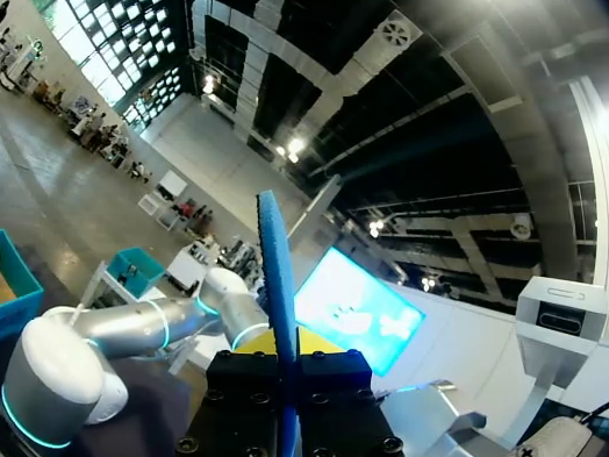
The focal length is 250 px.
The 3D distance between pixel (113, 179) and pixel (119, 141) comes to 2.08m.
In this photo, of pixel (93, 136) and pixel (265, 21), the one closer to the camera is pixel (265, 21).
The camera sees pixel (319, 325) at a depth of 1.82m.
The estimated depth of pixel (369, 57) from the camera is 3.65m.
